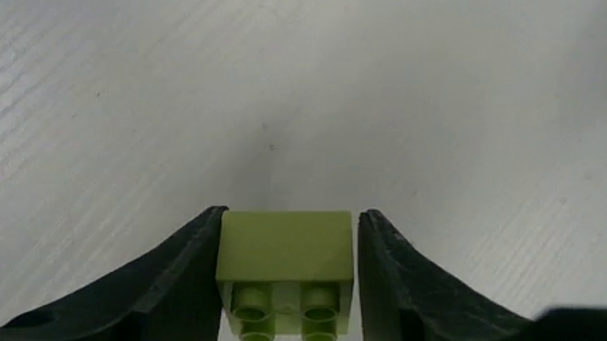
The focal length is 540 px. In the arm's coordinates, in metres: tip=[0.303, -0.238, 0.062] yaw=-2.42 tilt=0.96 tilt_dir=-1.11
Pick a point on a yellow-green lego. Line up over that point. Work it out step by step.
Yellow-green lego: pixel (284, 264)
Spot straight below the gripper: (289, 220)
Gap right in the image ≈ -0.008 m
Gap up in the image ≈ -0.008 m
Image right, in the arm's axes = (cos(yaw), sin(yaw)) = (cos(-2.42), sin(-2.42)) = (-0.751, -0.661)
Image up, in the arm's axes = (-sin(yaw), cos(yaw)) = (0.661, -0.751)
Move = gap right · image right + gap up · image up = -0.008 · (-0.751, -0.661) + (-0.008) · (0.661, -0.751) = (0.001, 0.011) m
New position = tip + move = (0.303, -0.238) + (0.001, 0.011) = (0.304, -0.227) m
Length of the move = √(0.001² + 0.011²) = 0.011 m
Lined up before moving (within 0.02 m)? 0.011 < 0.02, so yes
